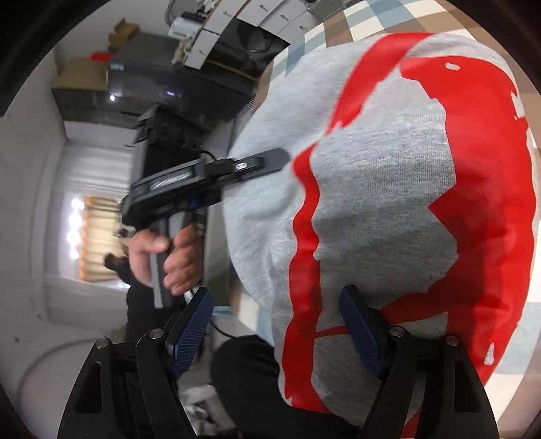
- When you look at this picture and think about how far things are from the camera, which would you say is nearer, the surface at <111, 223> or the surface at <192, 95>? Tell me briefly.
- The surface at <192, 95>.
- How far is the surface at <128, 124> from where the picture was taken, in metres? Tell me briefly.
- About 1.90 meters from the camera.
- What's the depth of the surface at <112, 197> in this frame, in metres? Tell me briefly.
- About 2.44 meters from the camera.
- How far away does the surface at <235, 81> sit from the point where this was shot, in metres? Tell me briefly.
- Approximately 1.51 meters.
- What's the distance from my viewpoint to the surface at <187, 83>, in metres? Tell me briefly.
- Looks like 1.37 meters.
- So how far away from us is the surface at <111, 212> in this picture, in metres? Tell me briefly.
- Estimated at 2.47 meters.
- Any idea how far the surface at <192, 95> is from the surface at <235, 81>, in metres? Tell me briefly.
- Estimated: 0.43 meters.
